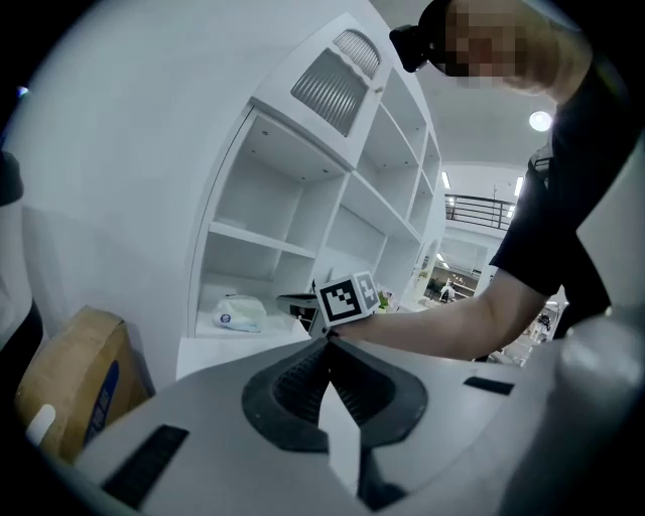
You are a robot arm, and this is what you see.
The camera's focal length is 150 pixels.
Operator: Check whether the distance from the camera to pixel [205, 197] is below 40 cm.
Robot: yes
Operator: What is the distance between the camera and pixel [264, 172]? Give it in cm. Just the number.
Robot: 46.0
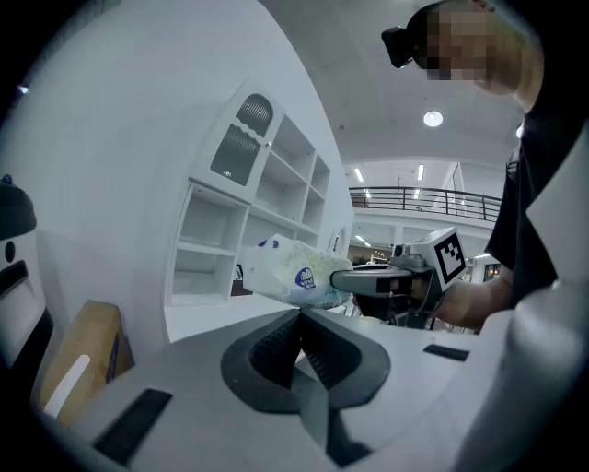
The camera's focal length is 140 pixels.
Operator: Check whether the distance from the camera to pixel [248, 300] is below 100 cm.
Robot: yes
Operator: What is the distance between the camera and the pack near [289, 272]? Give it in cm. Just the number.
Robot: 12.9
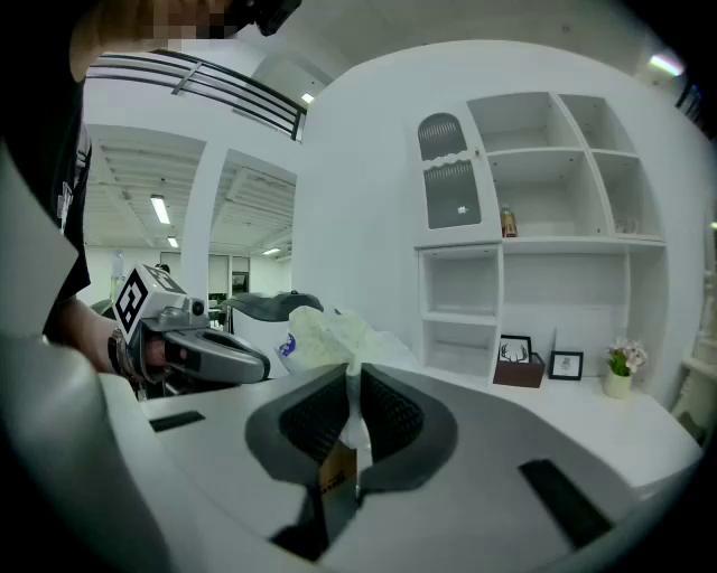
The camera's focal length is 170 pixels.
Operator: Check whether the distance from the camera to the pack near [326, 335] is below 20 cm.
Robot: yes
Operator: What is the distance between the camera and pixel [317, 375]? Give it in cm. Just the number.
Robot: 8.9
